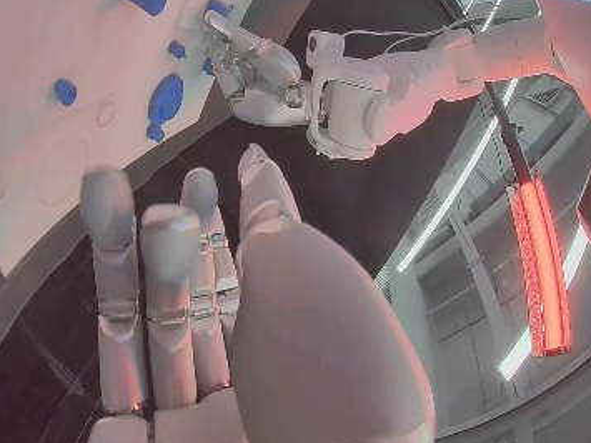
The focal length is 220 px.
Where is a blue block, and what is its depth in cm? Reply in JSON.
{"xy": [168, 95], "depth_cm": 24.3}
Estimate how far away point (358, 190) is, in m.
1.11
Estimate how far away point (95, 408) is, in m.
0.48
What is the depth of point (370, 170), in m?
1.07
